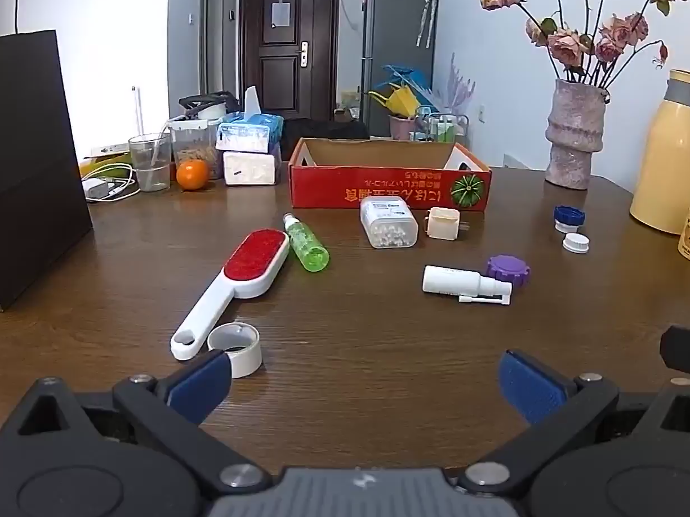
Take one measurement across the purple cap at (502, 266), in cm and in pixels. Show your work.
Real size: about 5.4 cm
Edge pixels: (487, 261), (529, 277)
Size in the image = sqrt((529 - 487)^2 + (277 - 261)^2) = 45 px
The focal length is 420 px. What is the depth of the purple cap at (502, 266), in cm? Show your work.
Depth = focal length * real size / size in the image = 420 * 5.4 / 45 = 50.4 cm
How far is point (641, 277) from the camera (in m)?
0.499
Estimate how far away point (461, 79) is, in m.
2.413
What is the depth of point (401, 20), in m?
2.931
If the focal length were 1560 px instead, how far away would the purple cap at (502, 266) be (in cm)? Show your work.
Depth = focal length * real size / size in the image = 1560 * 5.4 / 45 = 187.2 cm
